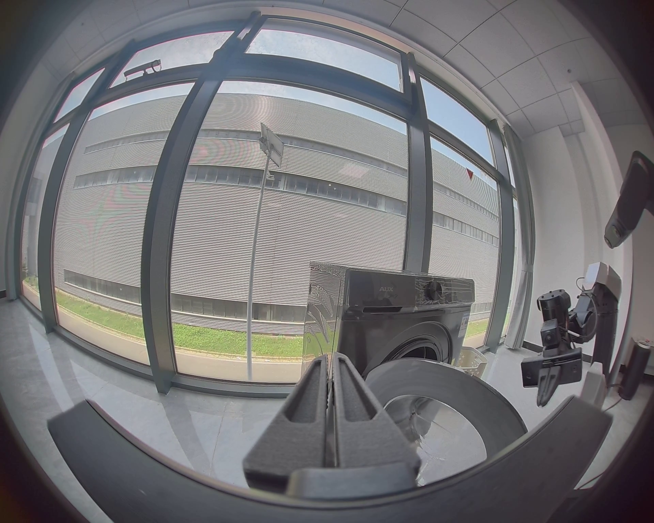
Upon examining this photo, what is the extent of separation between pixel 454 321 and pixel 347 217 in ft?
2.540

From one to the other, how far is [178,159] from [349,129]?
1.074 m

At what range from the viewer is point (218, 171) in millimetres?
843

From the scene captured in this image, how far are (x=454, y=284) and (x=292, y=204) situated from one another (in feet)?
2.822

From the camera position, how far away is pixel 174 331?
2.607 feet

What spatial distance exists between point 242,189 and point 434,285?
1008mm

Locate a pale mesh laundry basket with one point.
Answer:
(470,359)

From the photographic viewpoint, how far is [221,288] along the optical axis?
0.871 meters

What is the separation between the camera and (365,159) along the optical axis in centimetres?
107.1

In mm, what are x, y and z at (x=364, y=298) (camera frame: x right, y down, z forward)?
(93, 91, 423)

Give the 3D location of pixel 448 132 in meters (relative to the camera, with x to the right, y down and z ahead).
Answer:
(1.092, -1.148, 1.166)

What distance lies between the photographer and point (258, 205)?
2.973 ft

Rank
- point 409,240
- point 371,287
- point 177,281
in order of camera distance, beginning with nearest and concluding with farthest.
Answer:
point 371,287 → point 177,281 → point 409,240

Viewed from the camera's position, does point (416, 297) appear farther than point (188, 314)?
No

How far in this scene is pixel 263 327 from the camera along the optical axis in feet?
3.059

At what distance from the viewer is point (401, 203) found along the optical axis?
1150 millimetres

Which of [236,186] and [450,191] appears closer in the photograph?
[236,186]

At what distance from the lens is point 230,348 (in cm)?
89.0
